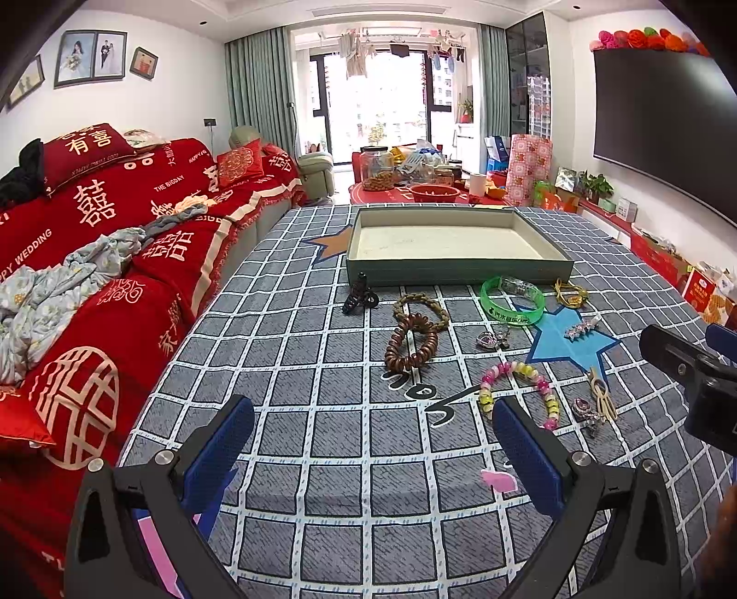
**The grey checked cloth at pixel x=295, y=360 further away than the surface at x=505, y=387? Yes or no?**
yes

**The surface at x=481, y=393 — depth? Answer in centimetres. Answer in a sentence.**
From where the picture was taken, the surface at x=481, y=393 is about 19.3 cm away.

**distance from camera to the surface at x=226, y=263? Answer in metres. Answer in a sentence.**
The distance from the camera to the surface at x=226, y=263 is 1.084 m.

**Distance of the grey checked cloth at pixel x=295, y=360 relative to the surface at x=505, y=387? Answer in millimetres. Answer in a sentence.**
As the crow flies, the surface at x=505, y=387 to the grey checked cloth at pixel x=295, y=360 is 176 mm.

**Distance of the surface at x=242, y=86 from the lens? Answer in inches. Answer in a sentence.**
The camera is separated from the surface at x=242, y=86 by 91.1 in.

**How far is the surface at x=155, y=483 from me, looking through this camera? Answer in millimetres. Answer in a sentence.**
The surface at x=155, y=483 has a depth from the camera of 48 mm.

